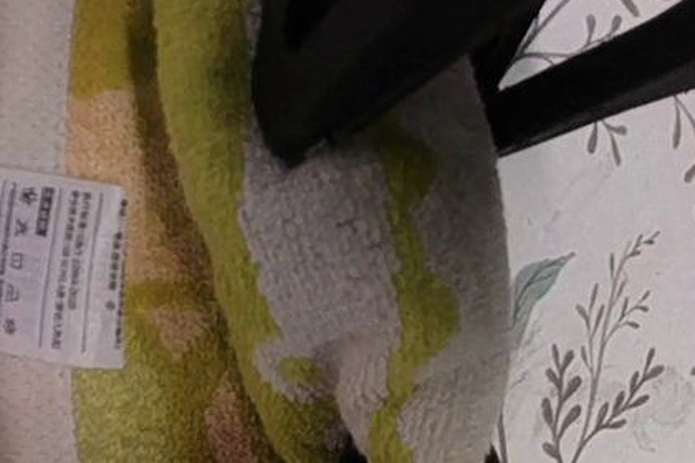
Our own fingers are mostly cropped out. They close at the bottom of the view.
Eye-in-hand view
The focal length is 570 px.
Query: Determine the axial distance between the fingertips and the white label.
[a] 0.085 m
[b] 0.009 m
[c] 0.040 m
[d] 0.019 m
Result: b
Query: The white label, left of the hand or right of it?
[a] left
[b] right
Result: a
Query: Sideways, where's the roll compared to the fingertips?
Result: left 0.006 m
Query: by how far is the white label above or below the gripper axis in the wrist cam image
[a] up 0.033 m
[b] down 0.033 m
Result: a
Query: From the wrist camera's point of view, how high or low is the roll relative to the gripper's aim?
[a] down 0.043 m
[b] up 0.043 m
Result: b
